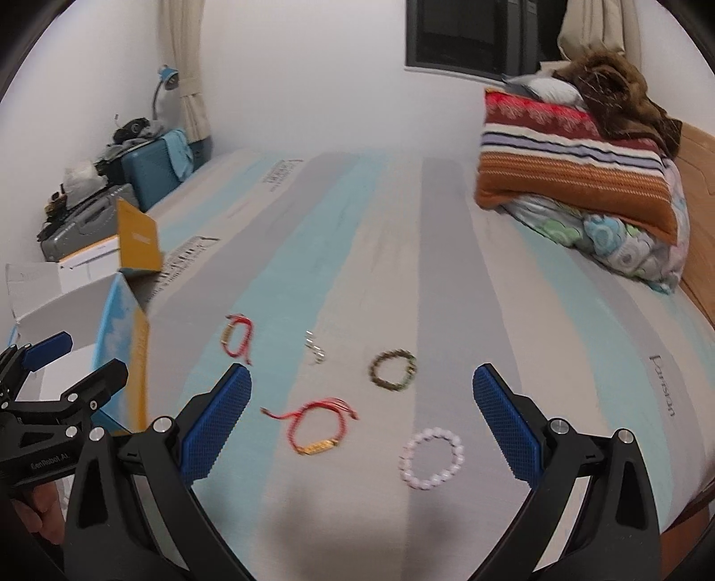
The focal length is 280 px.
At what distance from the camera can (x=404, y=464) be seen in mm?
240

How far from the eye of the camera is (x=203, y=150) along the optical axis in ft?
3.69

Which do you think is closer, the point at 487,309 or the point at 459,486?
the point at 459,486

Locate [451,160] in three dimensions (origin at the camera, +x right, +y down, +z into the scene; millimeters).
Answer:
(355, -544, 1012)

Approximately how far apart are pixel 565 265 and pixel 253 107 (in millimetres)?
1350

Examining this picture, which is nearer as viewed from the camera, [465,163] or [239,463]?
[239,463]

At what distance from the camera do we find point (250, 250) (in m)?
0.56

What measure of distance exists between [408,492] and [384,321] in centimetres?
24.2

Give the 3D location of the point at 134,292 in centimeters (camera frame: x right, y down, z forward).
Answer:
(-48.5, 0.3, 42.9)

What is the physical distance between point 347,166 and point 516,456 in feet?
3.42

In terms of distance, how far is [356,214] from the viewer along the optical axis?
0.69m

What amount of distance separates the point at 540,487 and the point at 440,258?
1.741 ft

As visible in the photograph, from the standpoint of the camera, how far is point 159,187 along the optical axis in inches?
34.57

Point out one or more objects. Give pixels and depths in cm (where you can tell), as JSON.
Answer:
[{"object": "striped mattress", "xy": [313, 250], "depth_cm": 55.7}, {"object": "dark green bead bracelet", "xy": [393, 370]}, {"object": "pale pink bead bracelet", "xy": [431, 458]}]

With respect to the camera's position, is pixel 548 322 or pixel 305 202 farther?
pixel 305 202

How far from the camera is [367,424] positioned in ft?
0.92

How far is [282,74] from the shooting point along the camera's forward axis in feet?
2.90

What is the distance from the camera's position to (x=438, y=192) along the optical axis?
0.82 meters
